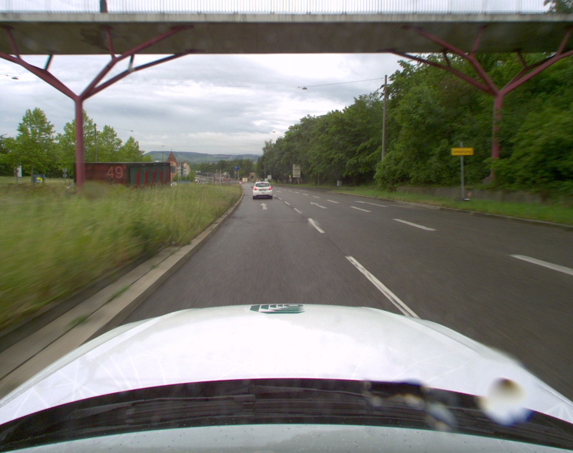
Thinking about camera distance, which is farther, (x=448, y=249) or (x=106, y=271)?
(x=448, y=249)

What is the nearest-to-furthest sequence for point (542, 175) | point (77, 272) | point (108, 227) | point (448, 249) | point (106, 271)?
point (77, 272), point (106, 271), point (108, 227), point (448, 249), point (542, 175)

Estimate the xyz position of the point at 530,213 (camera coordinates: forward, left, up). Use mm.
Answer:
(10992, -7923, 478)

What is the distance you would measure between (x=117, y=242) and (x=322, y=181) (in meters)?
58.7

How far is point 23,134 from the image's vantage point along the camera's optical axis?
4199cm

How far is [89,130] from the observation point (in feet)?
188

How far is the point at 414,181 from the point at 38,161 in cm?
4773

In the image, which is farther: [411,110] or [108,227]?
[411,110]

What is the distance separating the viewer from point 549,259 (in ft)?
21.0

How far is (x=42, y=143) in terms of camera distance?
43737mm

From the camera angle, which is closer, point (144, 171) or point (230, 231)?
point (230, 231)

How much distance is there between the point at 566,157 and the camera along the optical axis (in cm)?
1166

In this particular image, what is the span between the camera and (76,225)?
5352 millimetres

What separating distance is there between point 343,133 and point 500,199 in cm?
3257

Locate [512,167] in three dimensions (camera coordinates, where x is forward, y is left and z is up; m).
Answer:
(14.24, -9.72, 2.57)

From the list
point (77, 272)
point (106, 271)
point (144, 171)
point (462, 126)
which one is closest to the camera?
point (77, 272)

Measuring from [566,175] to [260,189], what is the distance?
1848cm

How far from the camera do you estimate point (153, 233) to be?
5.97 meters

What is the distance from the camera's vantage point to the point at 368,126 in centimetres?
3944

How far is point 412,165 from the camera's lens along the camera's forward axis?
23790mm

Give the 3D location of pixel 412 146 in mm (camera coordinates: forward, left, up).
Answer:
(20670, -8045, 5129)

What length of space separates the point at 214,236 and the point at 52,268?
5.70m

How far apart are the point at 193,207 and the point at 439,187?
1514 cm
